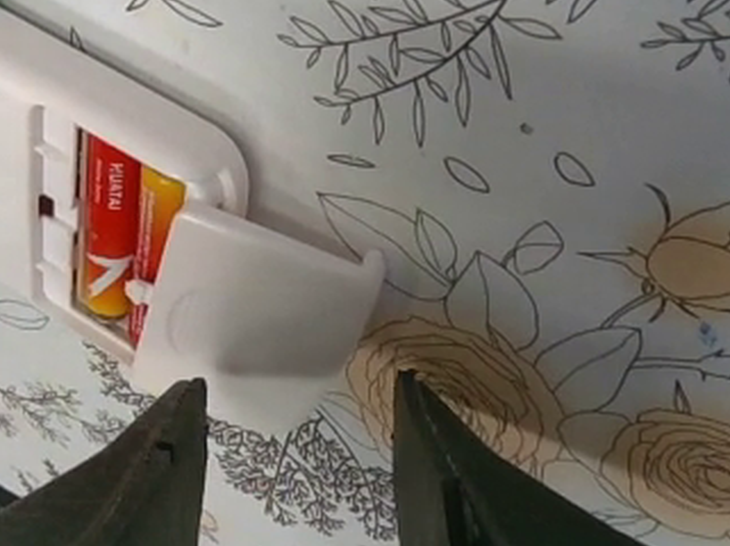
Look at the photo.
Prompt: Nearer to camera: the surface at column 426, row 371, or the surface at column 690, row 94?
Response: The surface at column 690, row 94.

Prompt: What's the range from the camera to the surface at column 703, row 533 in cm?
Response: 14.6 cm.

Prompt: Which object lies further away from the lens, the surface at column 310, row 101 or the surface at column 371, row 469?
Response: The surface at column 371, row 469.

